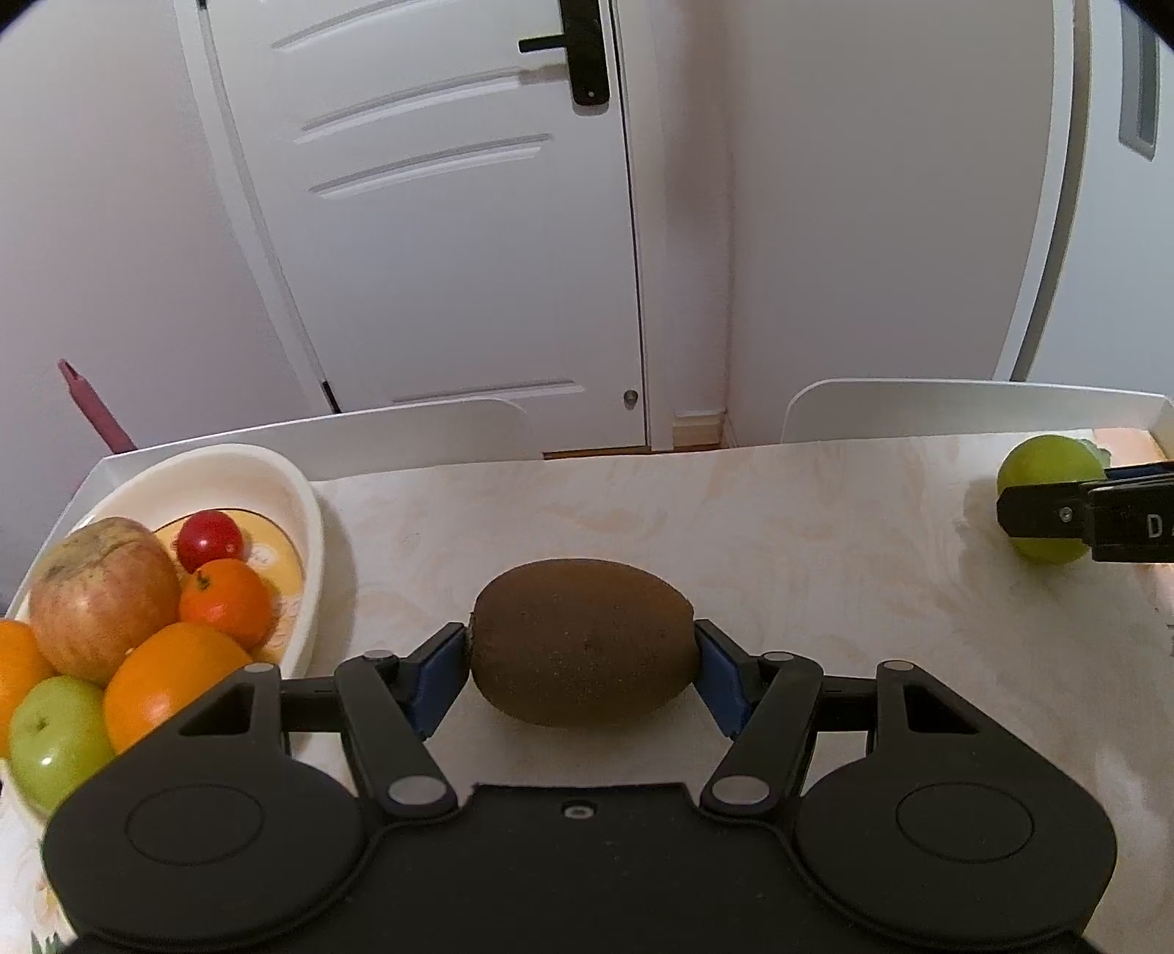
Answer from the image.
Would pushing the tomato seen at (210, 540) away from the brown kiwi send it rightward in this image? no
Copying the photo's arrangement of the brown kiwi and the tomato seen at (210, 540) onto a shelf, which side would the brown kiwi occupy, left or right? right
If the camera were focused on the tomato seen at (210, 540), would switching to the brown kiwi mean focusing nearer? yes
